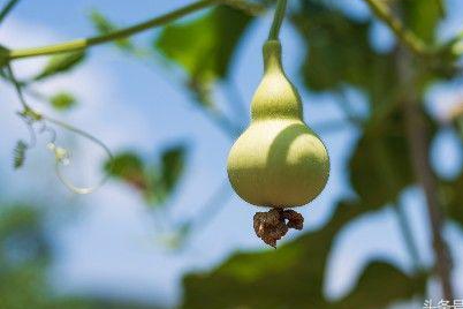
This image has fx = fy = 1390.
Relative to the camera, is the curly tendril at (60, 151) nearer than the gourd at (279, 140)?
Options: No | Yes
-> No
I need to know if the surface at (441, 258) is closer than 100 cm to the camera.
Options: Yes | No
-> Yes
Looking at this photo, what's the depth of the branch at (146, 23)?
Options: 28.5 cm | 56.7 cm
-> 56.7 cm
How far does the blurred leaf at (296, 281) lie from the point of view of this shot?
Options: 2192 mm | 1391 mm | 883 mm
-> 883 mm
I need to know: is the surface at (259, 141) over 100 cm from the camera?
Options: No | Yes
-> No
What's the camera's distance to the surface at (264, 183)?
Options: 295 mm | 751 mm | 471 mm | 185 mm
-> 471 mm
